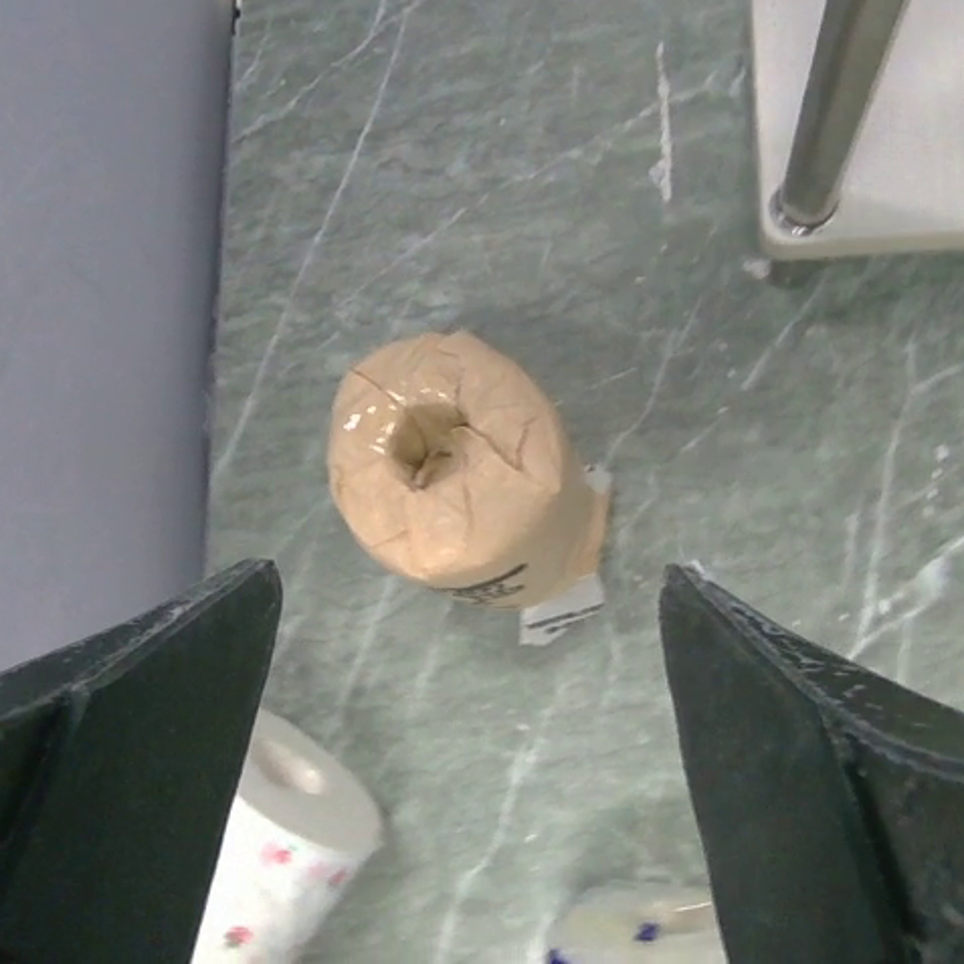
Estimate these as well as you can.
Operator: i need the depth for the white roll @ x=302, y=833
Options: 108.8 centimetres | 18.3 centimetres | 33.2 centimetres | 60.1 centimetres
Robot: 33.2 centimetres
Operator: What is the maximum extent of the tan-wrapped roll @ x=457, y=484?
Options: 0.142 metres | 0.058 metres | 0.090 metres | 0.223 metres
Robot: 0.142 metres
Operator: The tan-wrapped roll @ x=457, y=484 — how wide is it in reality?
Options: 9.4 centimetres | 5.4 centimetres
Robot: 9.4 centimetres
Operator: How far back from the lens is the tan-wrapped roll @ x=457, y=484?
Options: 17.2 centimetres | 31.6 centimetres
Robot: 31.6 centimetres
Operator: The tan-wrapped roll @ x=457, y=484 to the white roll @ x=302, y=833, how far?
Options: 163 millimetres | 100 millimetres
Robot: 163 millimetres
